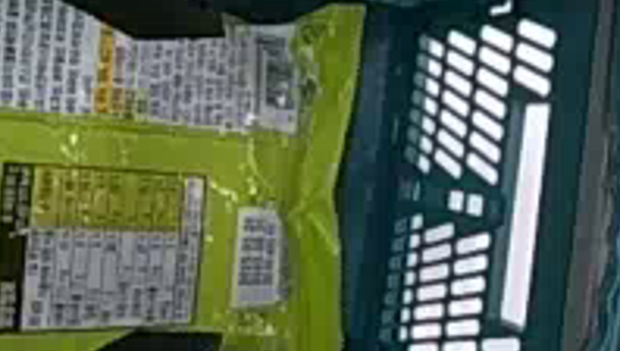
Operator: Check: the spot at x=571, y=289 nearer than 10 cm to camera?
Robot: No
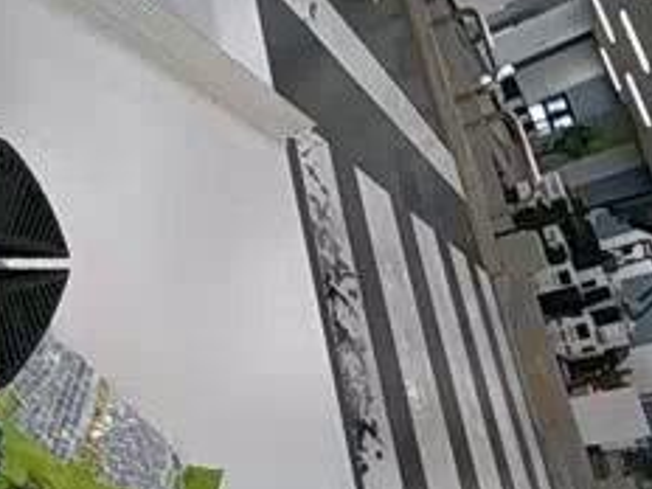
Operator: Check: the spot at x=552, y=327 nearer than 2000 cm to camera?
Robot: Yes
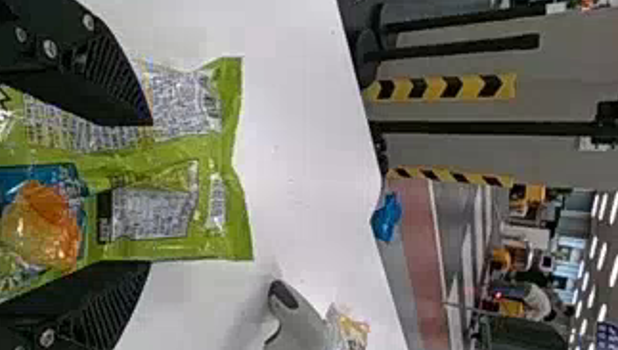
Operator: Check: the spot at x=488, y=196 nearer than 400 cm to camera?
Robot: No
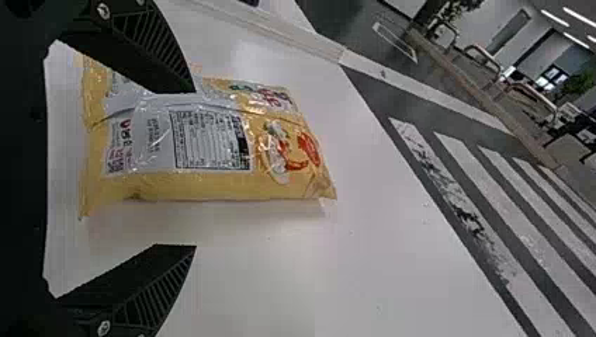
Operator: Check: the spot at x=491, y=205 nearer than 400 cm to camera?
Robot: Yes
